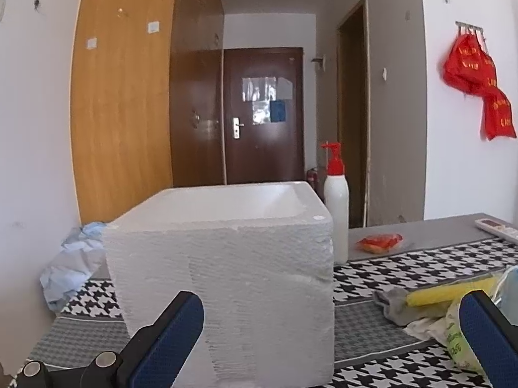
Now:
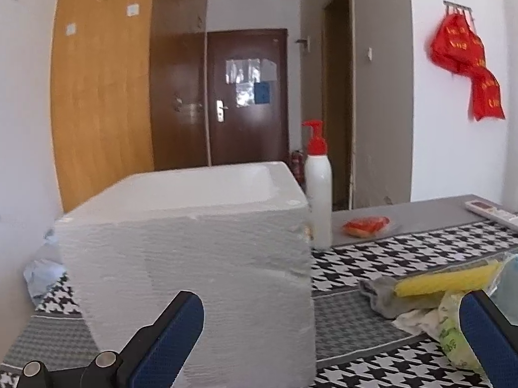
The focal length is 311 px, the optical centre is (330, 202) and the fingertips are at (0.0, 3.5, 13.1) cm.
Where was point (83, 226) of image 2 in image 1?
[131, 233]
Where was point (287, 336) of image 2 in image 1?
[311, 336]
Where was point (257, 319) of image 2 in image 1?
[286, 319]
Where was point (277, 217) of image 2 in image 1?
[306, 230]
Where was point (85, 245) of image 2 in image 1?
[132, 250]
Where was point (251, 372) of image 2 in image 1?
[276, 369]
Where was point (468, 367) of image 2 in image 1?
[472, 368]
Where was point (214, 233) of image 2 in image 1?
[253, 243]
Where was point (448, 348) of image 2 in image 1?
[453, 351]
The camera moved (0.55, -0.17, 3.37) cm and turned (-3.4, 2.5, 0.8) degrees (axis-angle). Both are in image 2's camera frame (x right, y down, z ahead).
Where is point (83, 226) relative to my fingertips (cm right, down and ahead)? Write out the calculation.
In image 1: (131, 233)
Lens distortion: too large to triangulate
Estimated depth ≈ 14.8 cm
Right of the camera ≈ -15.4 cm
Down from the camera ≈ 1.5 cm
Offset = (right, down, depth) − fingertips = (-15.4, 1.5, 14.8) − (0.0, 3.5, 13.1) = (-15.4, -2.0, 1.7) cm
Between the fingers? no
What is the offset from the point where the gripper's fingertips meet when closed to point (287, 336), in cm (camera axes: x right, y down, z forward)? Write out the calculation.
In image 1: (311, 336)
Lens distortion: large, but it mostly cancels out here
With the camera's turn undone = (311, 336) rotated by (3.4, -2.5, -0.8) degrees = (300, 315)
Parallax in y = 315 − 336 = -21 px
Pixels from centre = 315 − 202 = 113 px
Depth = (focal length × move down − pixels from centre × move ahead) ÷ parallax = (311 × (-0.17) − 113 × 3.37) ÷ (-21) = (-52.87 − 380.81) ÷ (-21) = -433.68 ÷ (-21) = 20.7 cm
Right of the camera ≈ -3.1 cm
Down from the camera ≈ 9.6 cm
Offset = (right, down, depth) − fingertips = (-3.1, 9.6, 20.7) − (0.0, 3.5, 13.1) = (-3.1, 6.1, 7.6) cm
Between the fingers? no
